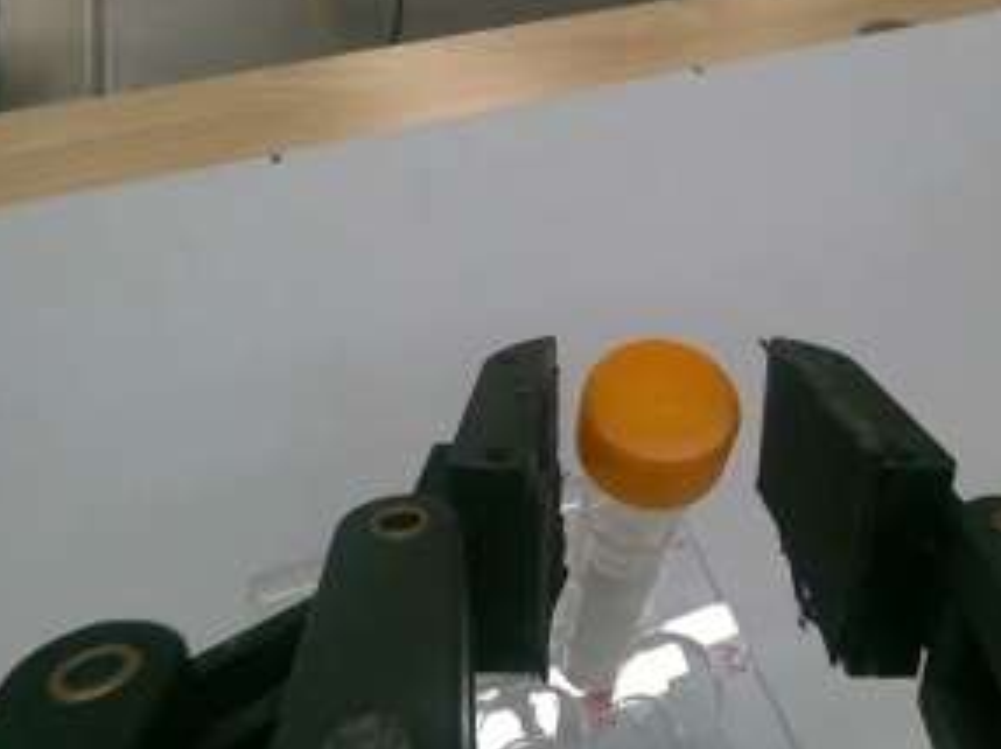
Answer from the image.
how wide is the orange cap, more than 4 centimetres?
no
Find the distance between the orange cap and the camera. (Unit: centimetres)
Estimated at 8.5 centimetres.
